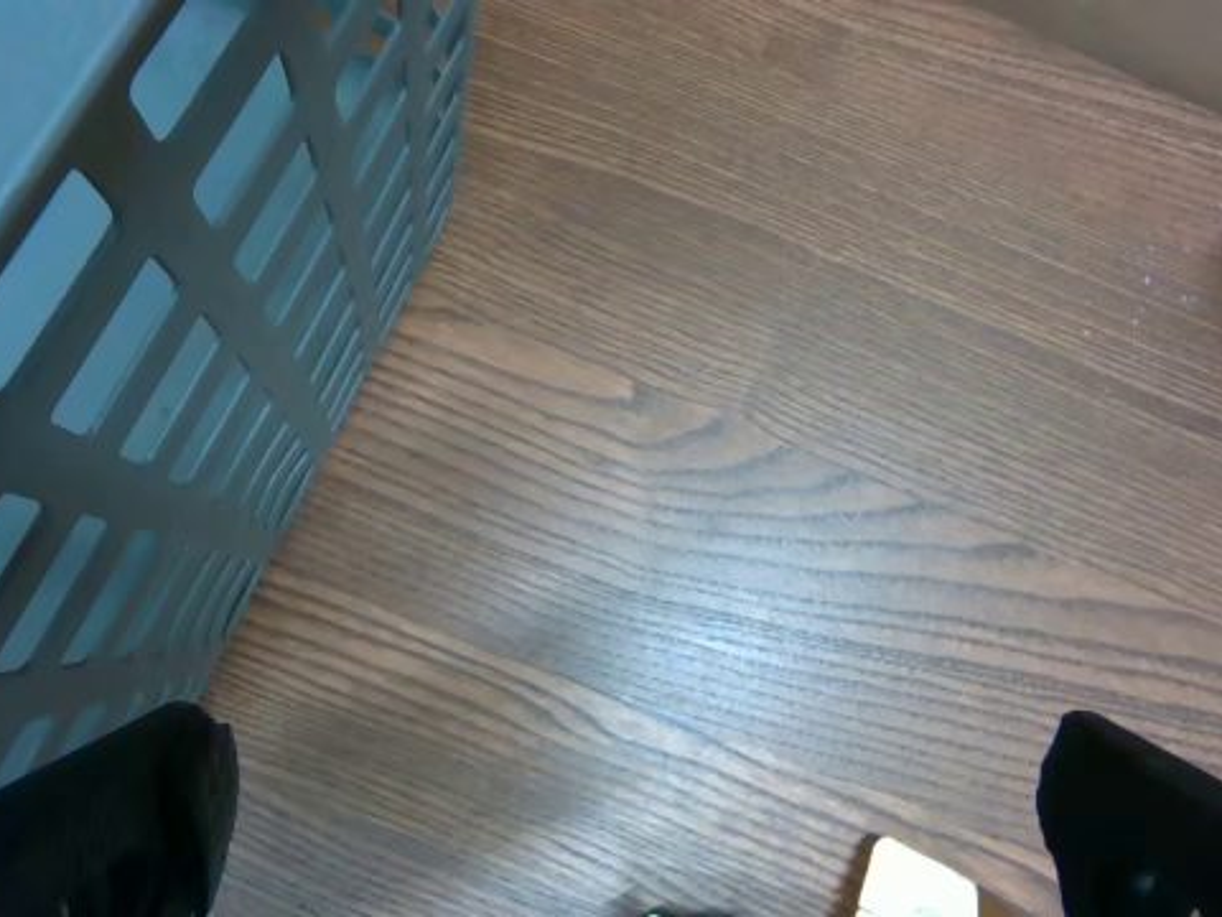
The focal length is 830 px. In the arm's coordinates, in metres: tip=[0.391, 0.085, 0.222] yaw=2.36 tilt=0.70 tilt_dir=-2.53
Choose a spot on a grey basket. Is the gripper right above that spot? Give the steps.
Grey basket: pixel (24, 640)
Where the gripper would land: (524, 686)
Offset right in the image ≈ -0.093 m
Offset up in the image ≈ 0.012 m
Image right, in the arm's axes = (cos(yaw), sin(yaw)) = (cos(2.36), sin(2.36)) = (-0.710, 0.704)
Image up, in the arm's axes = (-sin(yaw), cos(yaw)) = (-0.704, -0.710)
Move = offset right · image right + offset up · image up = -0.093 · (-0.710, 0.704) + 0.012 · (-0.704, -0.710) = (0.058, -0.074) m
Goal = tip + move = (0.391, 0.085) + (0.058, -0.074) = (0.449, 0.011) m
Distance to move = √(0.058² + (-0.074)²) = 0.094 m
Lined up (within 0.02 m)? 0.094 ≥ 0.02, so no
